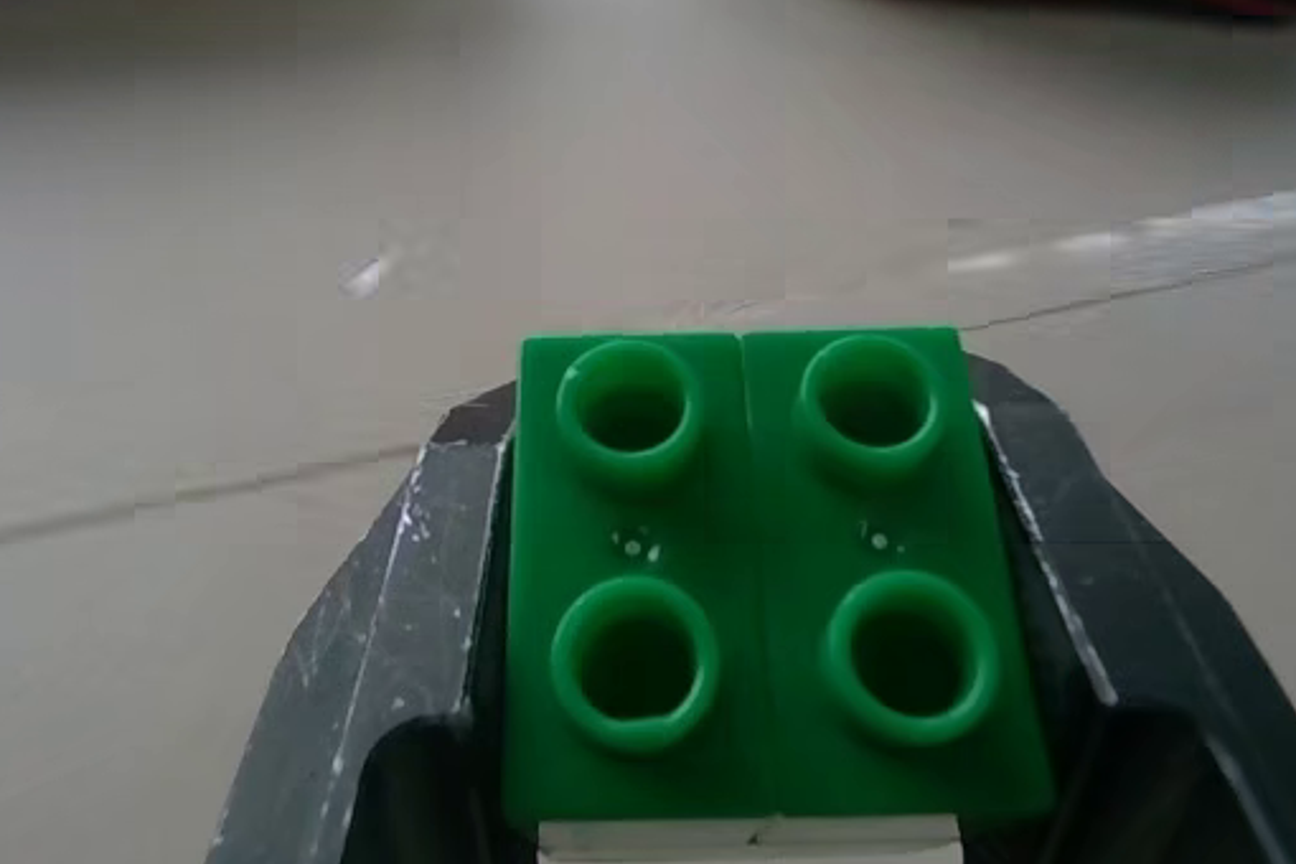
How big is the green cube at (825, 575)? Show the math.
Physical size ≈ 3.3 cm
Edge pixels: (512, 575), (1010, 575)
Apparent size = 1010 - 512 = 498 px
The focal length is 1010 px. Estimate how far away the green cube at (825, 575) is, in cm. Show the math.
Distance = focal length · physical size / apparent size = 1010 · 3.3 / 498 = 6.7 cm
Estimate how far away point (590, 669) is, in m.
0.06
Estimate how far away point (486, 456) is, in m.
0.07
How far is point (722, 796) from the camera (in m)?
0.06
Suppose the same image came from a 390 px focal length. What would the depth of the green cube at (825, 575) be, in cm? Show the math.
Distance = focal length · physical size / apparent size = 390 · 3.3 / 498 = 2.6 cm
